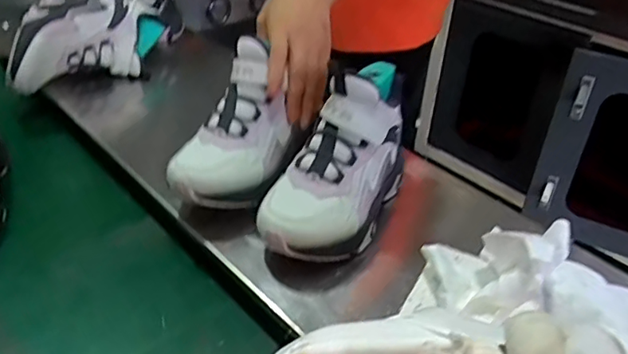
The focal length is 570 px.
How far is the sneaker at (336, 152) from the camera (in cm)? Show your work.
Edge pixels: (394, 65), (288, 257)
Actual span across the view ~ 21.0 cm
Apparent span = sqrt((394 - 288)**2 + (257 - 65)**2) = 219 px
Distance from the camera = focal length * actual span / apparent span = 570 * 21.0 / 219 = 54.7 cm
